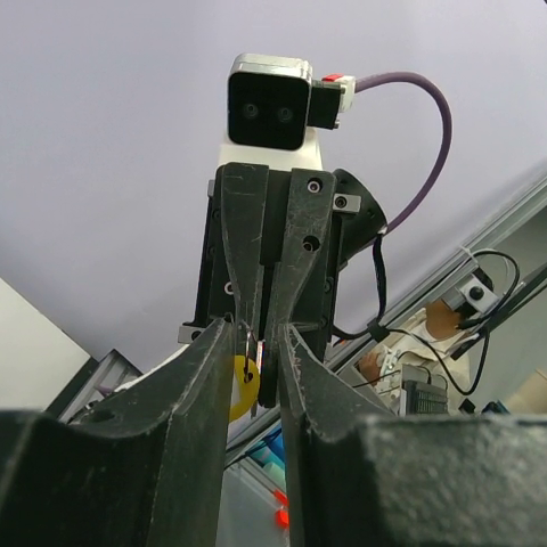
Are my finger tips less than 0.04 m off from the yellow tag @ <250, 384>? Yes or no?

Yes.

